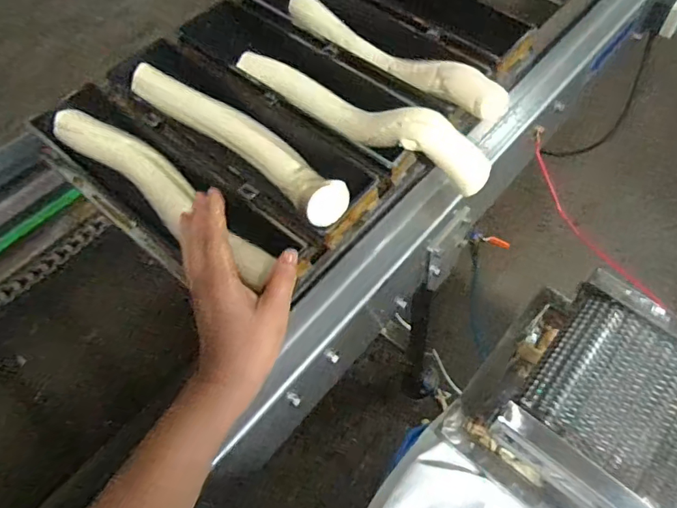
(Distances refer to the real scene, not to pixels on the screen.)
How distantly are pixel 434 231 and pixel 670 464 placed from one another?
1.184ft

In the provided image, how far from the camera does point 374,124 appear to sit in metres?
0.582

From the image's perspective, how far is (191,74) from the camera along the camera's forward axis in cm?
72.7

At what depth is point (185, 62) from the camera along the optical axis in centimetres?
72.5

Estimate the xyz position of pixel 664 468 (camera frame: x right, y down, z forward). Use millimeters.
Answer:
(330, 217, 460)

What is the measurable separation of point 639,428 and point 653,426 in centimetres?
1.5

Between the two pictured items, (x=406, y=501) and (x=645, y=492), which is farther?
(x=406, y=501)

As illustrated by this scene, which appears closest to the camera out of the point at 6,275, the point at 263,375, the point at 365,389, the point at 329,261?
the point at 263,375

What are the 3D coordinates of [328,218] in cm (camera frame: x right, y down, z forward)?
(-0.7, -3.7, 50.5)

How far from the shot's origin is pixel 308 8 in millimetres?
734

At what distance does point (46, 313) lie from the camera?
799 millimetres

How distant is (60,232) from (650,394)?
0.817 metres

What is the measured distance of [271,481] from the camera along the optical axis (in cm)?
124.2

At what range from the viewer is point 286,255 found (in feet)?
1.472

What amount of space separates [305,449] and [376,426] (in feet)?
0.634

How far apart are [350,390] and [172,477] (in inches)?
37.86

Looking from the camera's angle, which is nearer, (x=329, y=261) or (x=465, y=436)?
(x=329, y=261)

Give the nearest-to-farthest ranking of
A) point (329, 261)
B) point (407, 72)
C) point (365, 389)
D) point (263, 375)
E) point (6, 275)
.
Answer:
point (263, 375)
point (329, 261)
point (407, 72)
point (6, 275)
point (365, 389)

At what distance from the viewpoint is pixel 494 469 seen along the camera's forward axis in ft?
2.002

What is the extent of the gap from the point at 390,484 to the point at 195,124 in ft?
1.684

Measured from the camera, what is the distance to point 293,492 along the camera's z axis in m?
1.255

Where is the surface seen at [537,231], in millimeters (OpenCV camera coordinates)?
(628, -72, 1463)
